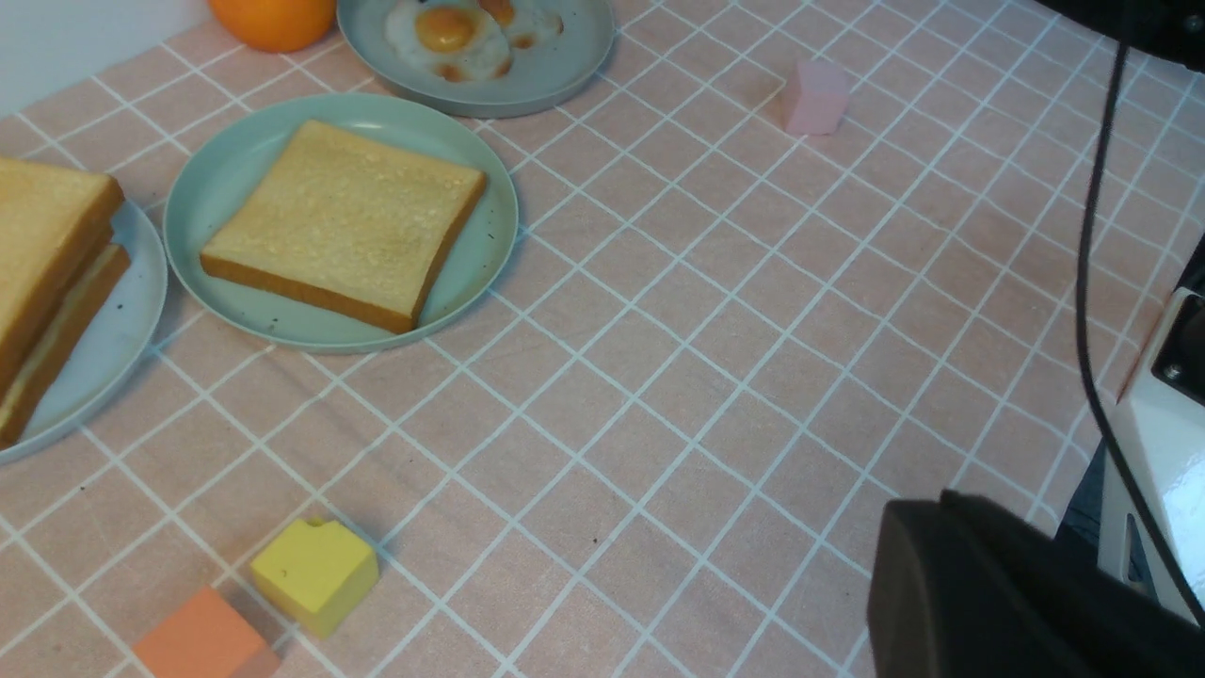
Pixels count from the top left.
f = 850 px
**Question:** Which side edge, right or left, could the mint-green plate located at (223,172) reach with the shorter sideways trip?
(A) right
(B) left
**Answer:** B

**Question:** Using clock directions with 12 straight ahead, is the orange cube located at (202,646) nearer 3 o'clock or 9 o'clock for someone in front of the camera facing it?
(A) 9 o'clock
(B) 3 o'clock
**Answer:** B

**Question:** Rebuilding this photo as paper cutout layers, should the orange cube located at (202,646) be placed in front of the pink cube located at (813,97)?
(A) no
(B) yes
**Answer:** B

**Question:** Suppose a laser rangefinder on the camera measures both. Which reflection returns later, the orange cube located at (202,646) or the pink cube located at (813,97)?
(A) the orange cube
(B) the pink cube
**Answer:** B

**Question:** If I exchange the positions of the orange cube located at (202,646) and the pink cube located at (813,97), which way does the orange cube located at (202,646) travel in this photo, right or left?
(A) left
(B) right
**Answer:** B

